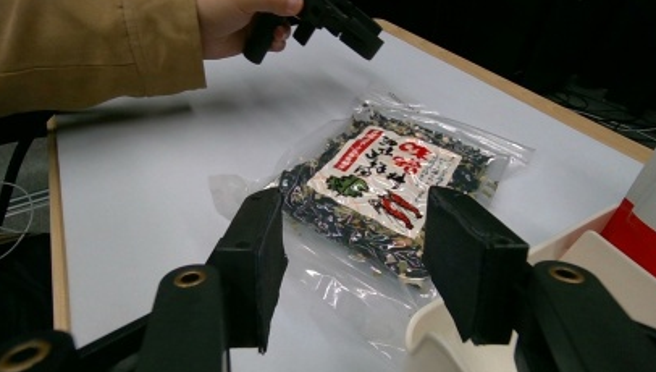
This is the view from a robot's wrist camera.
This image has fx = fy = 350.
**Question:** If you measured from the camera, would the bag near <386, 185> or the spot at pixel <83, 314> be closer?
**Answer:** the spot at pixel <83, 314>

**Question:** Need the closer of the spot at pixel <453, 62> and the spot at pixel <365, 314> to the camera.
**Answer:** the spot at pixel <365, 314>

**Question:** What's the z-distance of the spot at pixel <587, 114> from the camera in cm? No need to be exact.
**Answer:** 171 cm

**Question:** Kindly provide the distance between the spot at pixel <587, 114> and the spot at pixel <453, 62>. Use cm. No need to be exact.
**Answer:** 156 cm

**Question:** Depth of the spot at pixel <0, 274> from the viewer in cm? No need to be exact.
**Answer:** 35 cm

